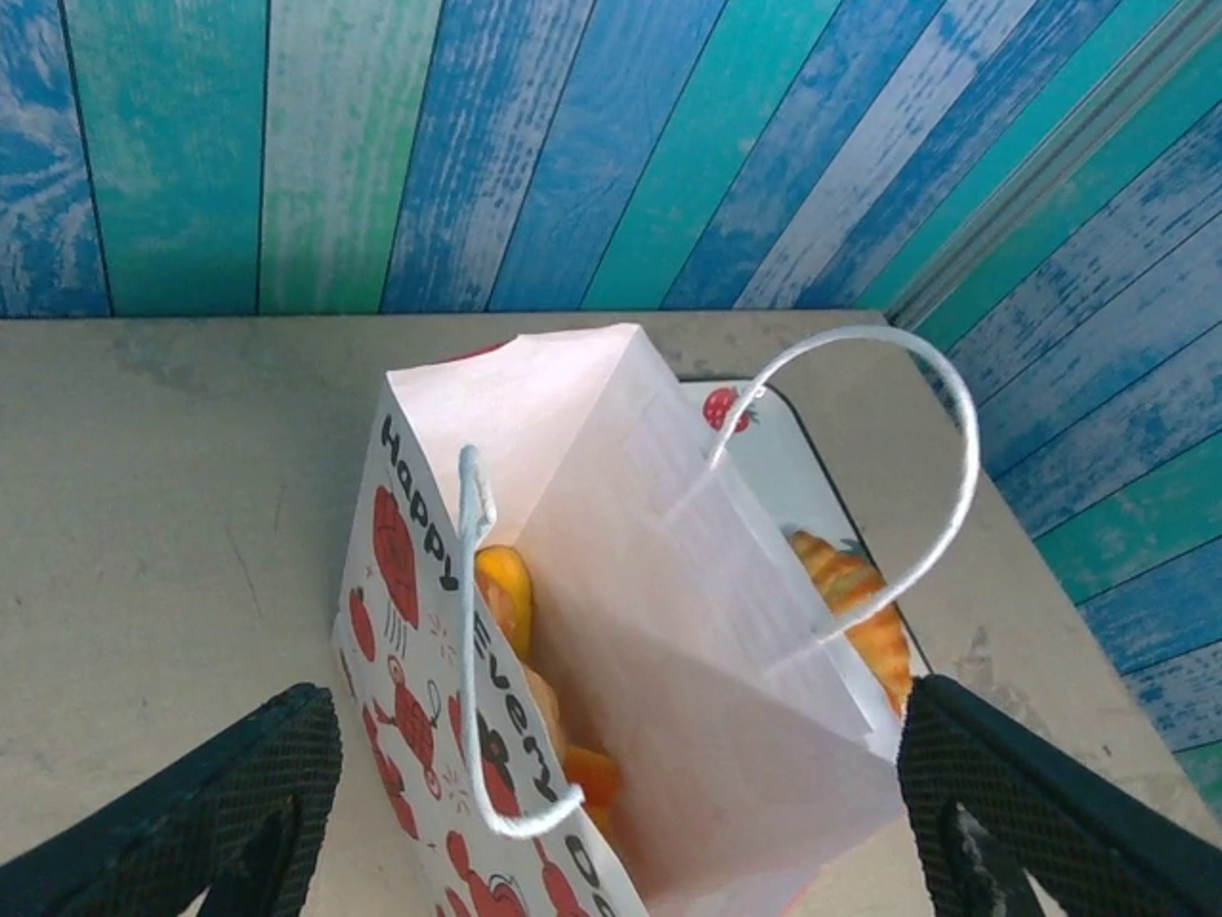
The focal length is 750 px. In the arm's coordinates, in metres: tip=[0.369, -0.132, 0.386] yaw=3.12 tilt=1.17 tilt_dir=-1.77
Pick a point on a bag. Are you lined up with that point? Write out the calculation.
Bag: pixel (726, 631)
Going straight down, the gripper lands: below the image
Error right in the image ≈ 0.116 m
Error up in the image ≈ 0.103 m
Image right, in the arm's axes = (cos(yaw), sin(yaw)) = (cos(3.12), sin(3.12)) = (-1.000, 0.022)
Image up, in the arm's axes = (-sin(yaw), cos(yaw)) = (-0.022, -1.000)
Move = error right × image right + error up × image up = 0.116 × (-1.000, 0.022) + 0.103 × (-0.022, -1.000) = (-0.118, -0.100) m
New position = tip + move = (0.369, -0.132) + (-0.118, -0.100) = (0.251, -0.232) m
Distance to move = √((-0.118)² + (-0.100)²) = 0.155 m
Lined up (within 0.02 m)? 0.155 ≥ 0.02, so no
